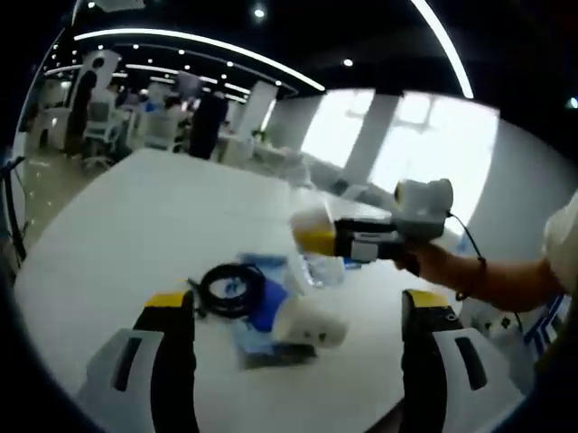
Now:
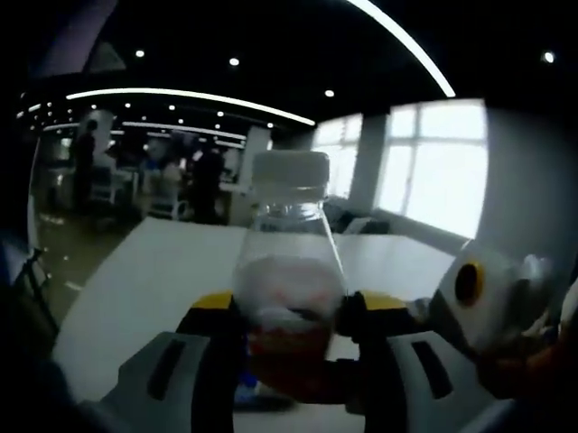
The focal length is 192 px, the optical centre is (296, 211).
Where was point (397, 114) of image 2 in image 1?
[410, 99]
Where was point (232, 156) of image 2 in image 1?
[232, 109]
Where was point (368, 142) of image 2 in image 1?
[374, 119]
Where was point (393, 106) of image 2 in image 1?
[407, 91]
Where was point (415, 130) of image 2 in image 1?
[425, 118]
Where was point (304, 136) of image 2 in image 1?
[310, 100]
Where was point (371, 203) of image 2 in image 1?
[367, 176]
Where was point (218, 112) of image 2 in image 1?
[228, 62]
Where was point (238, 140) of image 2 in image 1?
[242, 93]
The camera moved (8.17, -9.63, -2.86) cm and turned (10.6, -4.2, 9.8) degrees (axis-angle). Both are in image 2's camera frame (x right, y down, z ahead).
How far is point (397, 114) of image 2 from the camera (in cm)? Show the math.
Match in image 1: (410, 99)
Lens distortion: too large to triangulate
Estimated depth ≈ 249.4 cm
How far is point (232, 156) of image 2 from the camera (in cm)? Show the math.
Match in image 1: (232, 109)
Lens distortion: too large to triangulate
Estimated depth ≈ 600.8 cm
